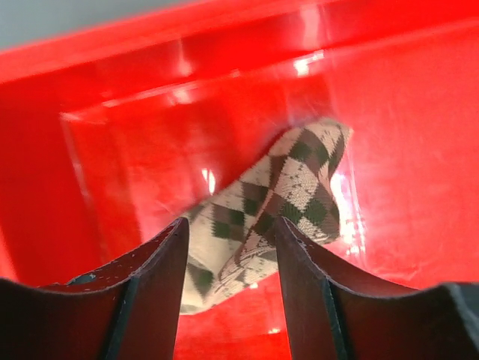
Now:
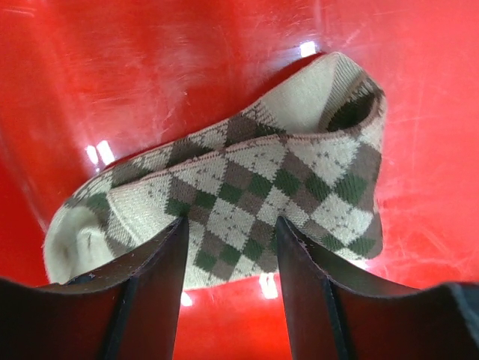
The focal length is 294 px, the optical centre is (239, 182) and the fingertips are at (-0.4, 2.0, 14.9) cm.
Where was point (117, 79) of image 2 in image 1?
[161, 156]
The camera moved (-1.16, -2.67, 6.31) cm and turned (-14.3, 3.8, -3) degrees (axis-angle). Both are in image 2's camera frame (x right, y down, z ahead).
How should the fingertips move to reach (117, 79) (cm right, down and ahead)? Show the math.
In image 1: (161, 156)
Lens distortion: small
With the camera's turn undone = (161, 156) rotated by (14.3, -3.8, 3) degrees = (138, 72)
Disparity in x = 138 − 117 = 21 px
Pixels from centre = 138 − 239 = -101 px
Depth = (focal length × move right − pixels from centre × move ahead) ÷ disparity = (294 × (-1.16) − (-101) × 6.31) ÷ 21 = (-341.04 − (-637.31)) ÷ 21 = 296.27 ÷ 21 = 14.1 cm
Right of the camera = (x − centre x) × depth ÷ focal length = (117 − 239) × 14.1 ÷ 294 = -5.9 cm
Down from the camera = (y − centre y) × depth ÷ focal length = (79 − 182) × 14.1 ÷ 294 = -4.9 cm
From the fingertips = (right, down, depth) − fingertips = (-5.9, -4.9, 14.1) − (-0.4, 2.0, 14.9) = (-5.5, -6.9, -0.8) cm
Would closing now pinch that exact spot? no
